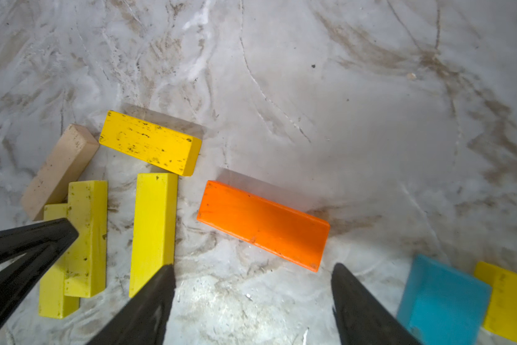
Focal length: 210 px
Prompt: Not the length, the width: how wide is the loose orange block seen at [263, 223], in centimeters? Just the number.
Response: 3.0

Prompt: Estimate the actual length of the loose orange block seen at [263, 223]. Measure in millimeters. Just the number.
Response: 88

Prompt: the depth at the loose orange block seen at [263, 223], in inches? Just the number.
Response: 5.6

